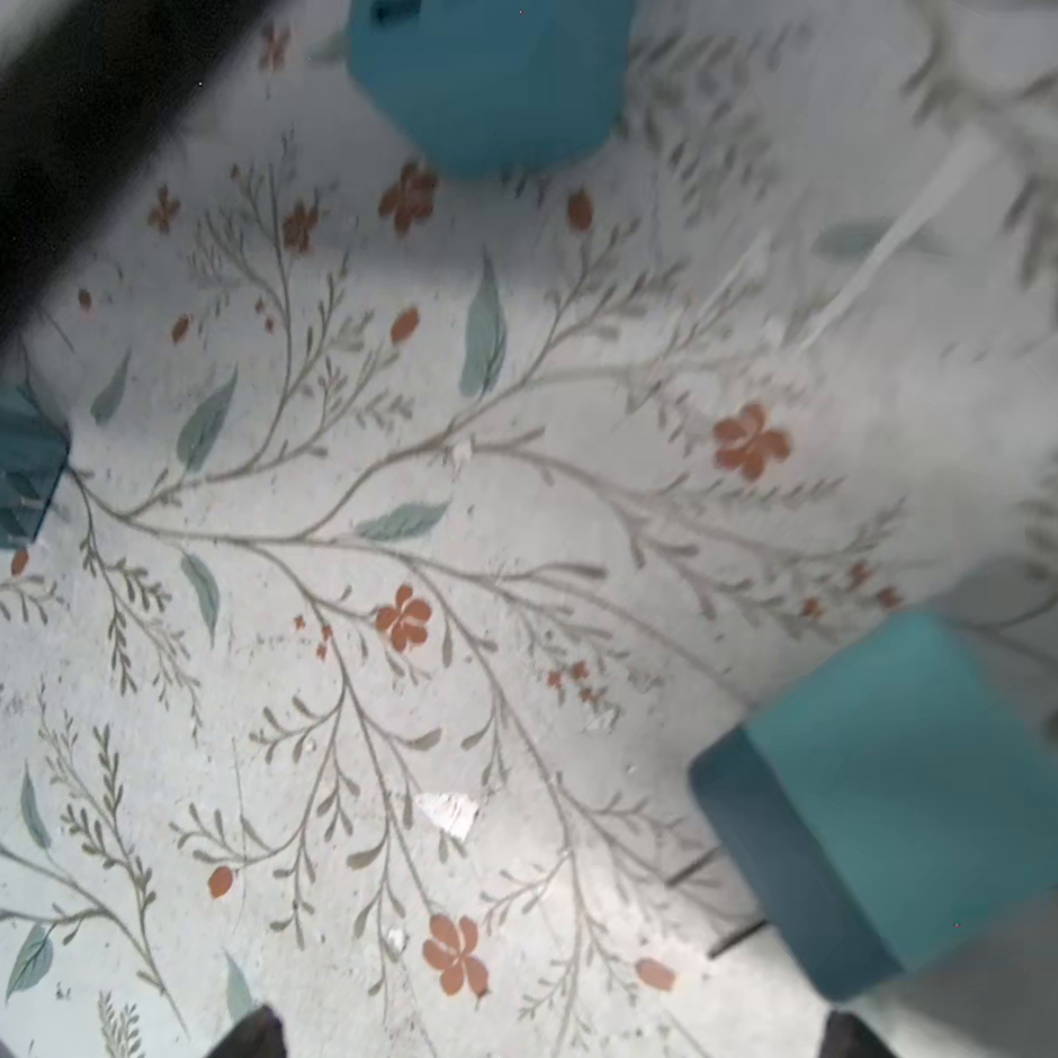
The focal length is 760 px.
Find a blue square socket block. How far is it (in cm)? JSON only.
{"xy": [483, 51], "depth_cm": 14.0}
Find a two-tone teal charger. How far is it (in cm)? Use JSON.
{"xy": [896, 815], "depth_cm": 11.0}
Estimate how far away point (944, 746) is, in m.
0.108
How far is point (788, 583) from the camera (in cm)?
14.3
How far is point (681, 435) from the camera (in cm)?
15.3
